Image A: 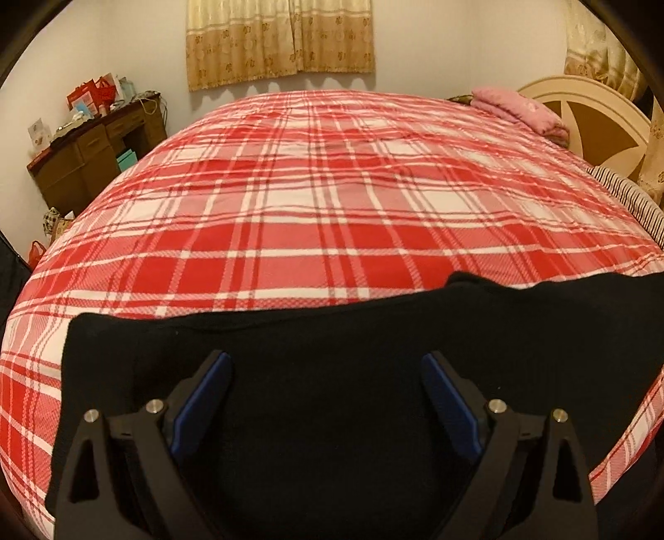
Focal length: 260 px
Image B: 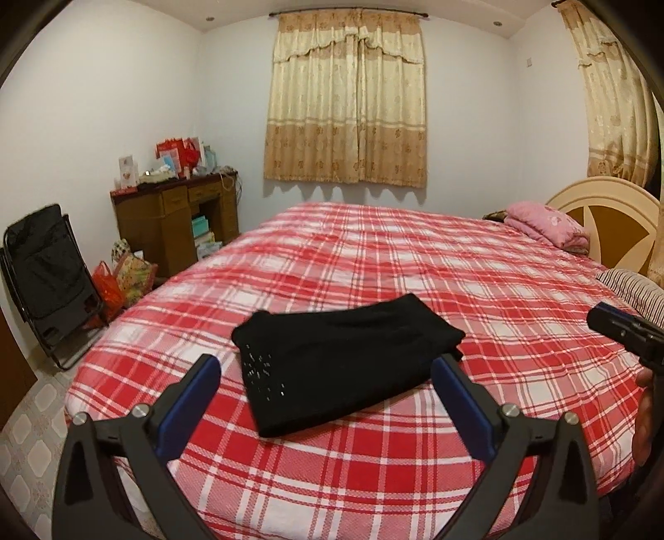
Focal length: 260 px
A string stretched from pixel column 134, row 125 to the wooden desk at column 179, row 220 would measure 40.7 in.
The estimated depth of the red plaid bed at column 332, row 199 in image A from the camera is 9.0 in.
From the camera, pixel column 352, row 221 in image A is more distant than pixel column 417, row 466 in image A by 5.0 in.
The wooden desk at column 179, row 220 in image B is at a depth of 61.3 in.
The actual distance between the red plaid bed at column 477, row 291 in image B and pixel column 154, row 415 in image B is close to 24.3 in.
